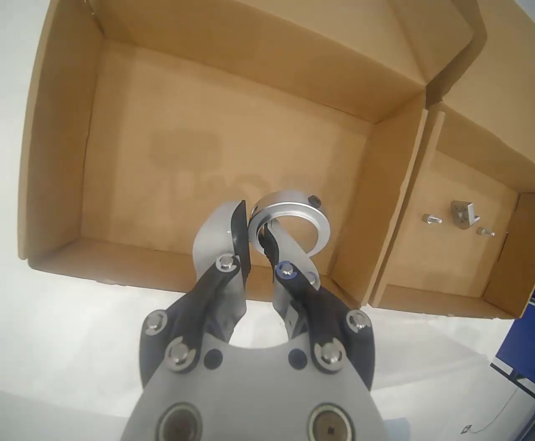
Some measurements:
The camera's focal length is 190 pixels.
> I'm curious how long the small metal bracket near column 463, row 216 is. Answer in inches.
1.7 in
